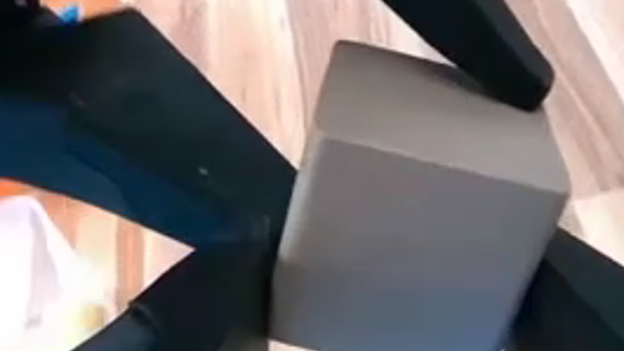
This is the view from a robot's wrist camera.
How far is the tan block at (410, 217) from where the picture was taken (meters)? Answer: ~0.089 m
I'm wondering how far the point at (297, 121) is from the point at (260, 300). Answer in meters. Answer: ~0.360 m
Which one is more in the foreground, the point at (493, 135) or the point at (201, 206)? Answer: the point at (493, 135)
